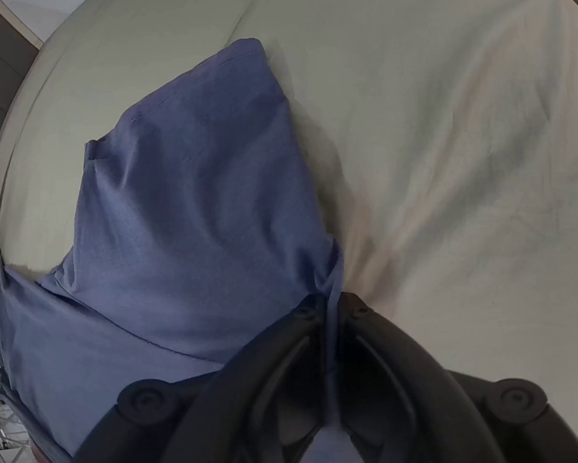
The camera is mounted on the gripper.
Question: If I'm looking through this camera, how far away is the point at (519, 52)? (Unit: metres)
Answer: 0.092 metres

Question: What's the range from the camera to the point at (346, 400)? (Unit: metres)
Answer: 0.088 metres

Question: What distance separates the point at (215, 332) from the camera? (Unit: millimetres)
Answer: 123 millimetres

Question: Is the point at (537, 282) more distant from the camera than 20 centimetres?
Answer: no

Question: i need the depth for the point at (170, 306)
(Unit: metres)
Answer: 0.126 metres

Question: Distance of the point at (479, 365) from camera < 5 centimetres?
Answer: no

